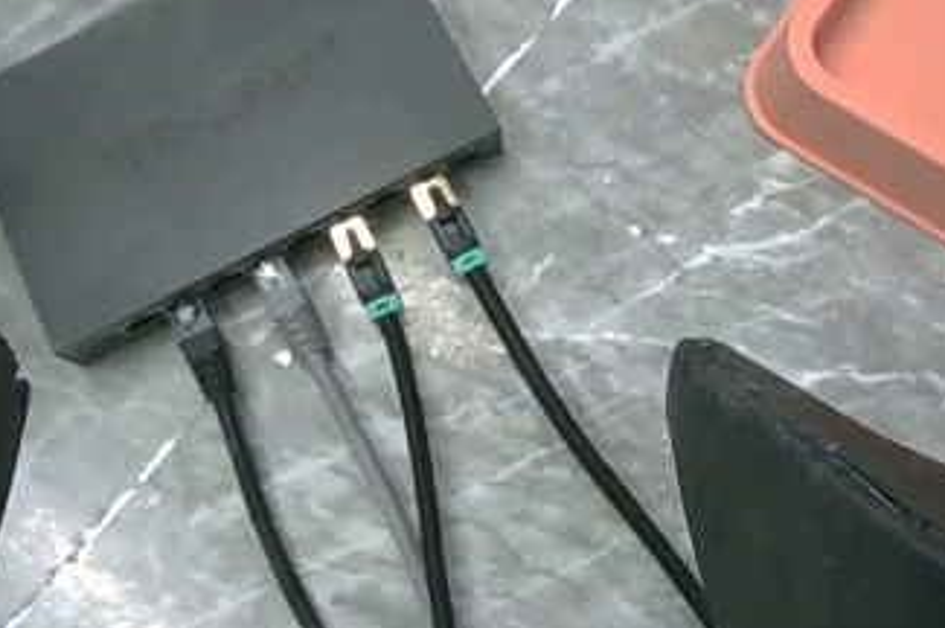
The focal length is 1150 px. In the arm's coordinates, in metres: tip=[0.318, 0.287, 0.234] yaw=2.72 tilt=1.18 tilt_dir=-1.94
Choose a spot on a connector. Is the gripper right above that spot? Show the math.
Connector: at (437, 207)
Where the gripper would land: (462, 488)
Offset right in the picture ≈ -0.004 m
Offset up in the picture ≈ 0.085 m
Picture right, in the arm's axes = (cos(yaw), sin(yaw)) = (cos(2.72), sin(2.72)) = (-0.912, 0.409)
Picture up, in the arm's axes = (-sin(yaw), cos(yaw)) = (-0.409, -0.912)
Move = offset right × picture right + offset up × picture up = -0.004 × (-0.912, 0.409) + 0.085 × (-0.409, -0.912) = (-0.031, -0.079) m
Goal = tip + move = (0.318, 0.287) + (-0.031, -0.079) = (0.287, 0.208) m
Distance to move = √((-0.031)² + (-0.079)²) = 0.085 m
Lined up (within 0.02 m)? 0.085 ≥ 0.02, so no
